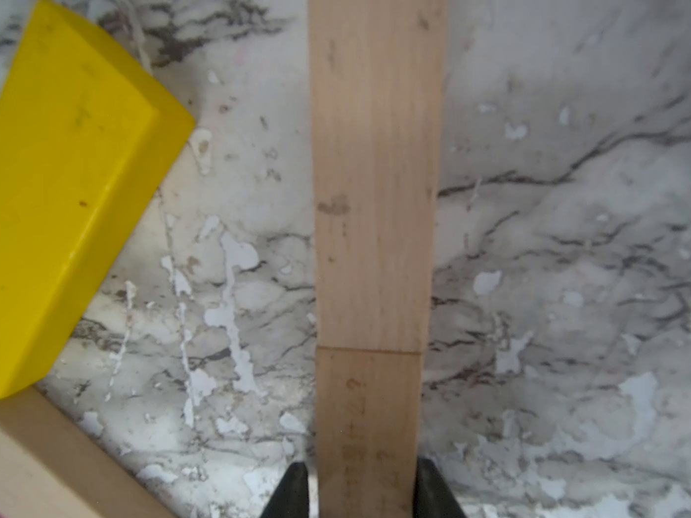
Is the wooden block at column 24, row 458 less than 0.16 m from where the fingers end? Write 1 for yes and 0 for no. 1
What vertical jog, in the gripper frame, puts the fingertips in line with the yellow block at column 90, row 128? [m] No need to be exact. The gripper's vertical error to the yellow block at column 90, row 128, expressed in its own frame, is 0.09 m up.
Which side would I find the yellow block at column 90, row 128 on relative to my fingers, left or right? Aligning the TCP with the yellow block at column 90, row 128 requires a shift to the left.
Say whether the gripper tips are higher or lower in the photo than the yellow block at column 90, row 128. In the photo, the gripper tips appear lower than the yellow block at column 90, row 128.
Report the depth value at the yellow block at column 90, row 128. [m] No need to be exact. Seen from the camera, the yellow block at column 90, row 128 lies at a depth of 0.07 m.
